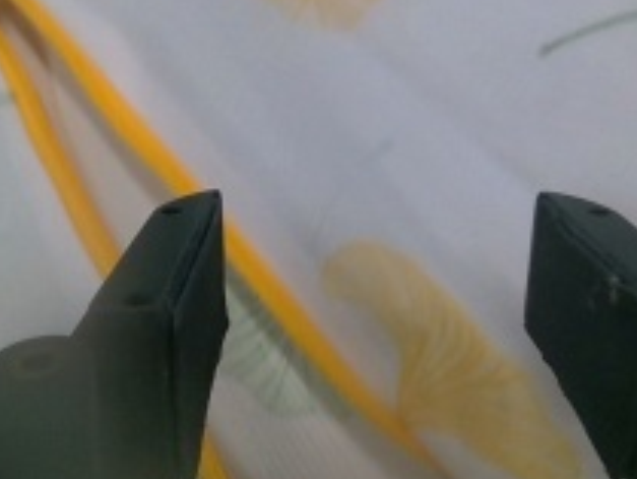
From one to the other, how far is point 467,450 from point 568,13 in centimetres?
10.2

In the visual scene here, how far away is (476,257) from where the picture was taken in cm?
13.1

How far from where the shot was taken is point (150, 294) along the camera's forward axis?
0.072 meters

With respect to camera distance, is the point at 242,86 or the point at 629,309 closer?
the point at 629,309

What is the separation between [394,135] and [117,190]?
0.068 metres

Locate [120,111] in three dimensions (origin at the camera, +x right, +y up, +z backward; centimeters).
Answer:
(-5.0, 3.2, -16.5)

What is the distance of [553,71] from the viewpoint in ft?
0.481

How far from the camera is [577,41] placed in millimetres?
149

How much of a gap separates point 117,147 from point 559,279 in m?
0.117

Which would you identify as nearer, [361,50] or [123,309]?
[123,309]

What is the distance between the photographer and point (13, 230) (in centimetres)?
16.4

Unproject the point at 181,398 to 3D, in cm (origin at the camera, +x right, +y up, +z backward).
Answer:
(-1.5, -1.7, -7.3)

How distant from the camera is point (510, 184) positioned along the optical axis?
0.449ft

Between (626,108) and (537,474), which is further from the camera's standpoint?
(626,108)

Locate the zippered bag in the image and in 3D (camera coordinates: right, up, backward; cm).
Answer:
(525, 32), at (4.9, 4.9, -15.3)

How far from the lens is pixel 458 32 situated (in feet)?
0.516

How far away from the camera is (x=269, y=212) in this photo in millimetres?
147
